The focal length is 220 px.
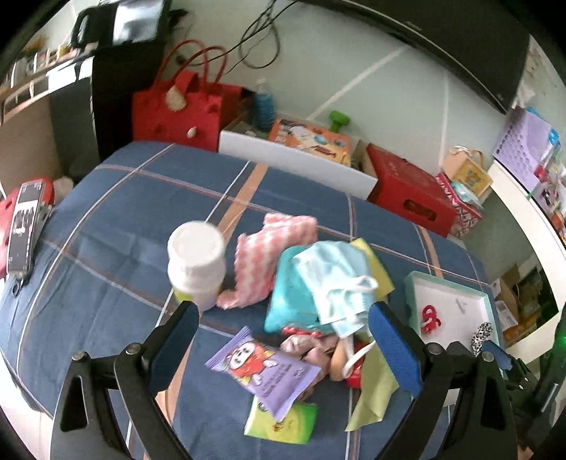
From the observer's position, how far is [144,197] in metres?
0.307

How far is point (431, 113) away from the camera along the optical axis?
0.551 meters

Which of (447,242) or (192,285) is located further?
(447,242)

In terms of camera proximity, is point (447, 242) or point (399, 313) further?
point (447, 242)

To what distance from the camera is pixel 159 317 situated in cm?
21.0

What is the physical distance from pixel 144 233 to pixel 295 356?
255 millimetres

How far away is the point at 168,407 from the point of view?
150mm

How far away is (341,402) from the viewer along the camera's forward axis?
0.196 metres

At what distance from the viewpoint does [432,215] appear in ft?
1.884

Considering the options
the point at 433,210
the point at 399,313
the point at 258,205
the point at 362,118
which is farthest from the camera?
the point at 362,118

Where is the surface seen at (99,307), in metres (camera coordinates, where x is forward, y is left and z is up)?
(0.187, 0.223, -0.078)

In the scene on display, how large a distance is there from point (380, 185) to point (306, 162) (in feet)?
0.770

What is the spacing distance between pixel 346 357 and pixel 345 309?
73 mm

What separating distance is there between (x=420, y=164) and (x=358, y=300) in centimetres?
82.4

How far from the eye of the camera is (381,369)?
21.2 centimetres

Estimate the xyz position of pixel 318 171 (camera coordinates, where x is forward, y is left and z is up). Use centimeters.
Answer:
(49.3, -8.6, 17.3)

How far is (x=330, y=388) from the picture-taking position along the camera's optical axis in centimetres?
20.5

